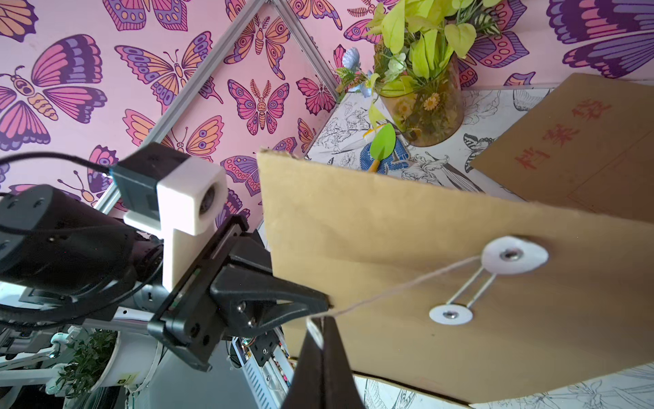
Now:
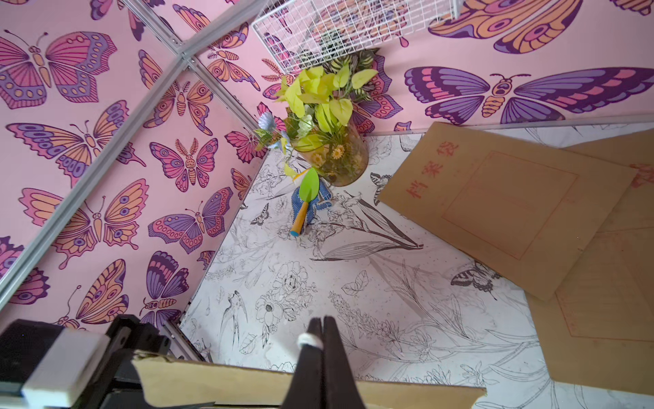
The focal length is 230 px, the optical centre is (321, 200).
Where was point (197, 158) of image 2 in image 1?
[268, 102]
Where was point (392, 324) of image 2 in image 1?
hidden
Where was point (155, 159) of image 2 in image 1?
[231, 98]
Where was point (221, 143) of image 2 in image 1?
[292, 89]
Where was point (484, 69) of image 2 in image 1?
out of view
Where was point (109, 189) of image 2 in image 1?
[191, 121]
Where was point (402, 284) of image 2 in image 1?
hidden
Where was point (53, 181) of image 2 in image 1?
[148, 106]
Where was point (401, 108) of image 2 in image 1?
[525, 53]
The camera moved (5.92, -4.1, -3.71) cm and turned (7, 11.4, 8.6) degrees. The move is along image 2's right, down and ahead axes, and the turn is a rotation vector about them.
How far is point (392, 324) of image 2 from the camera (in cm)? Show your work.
Same point in image 1: hidden, so can't triangulate
Depth by eye ≈ 43.1 cm
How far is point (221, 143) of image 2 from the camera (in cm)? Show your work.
Same point in image 1: (292, 89)
Lens distortion: small, but non-square pixels can throw off triangulation
Depth by eye ≈ 87.1 cm
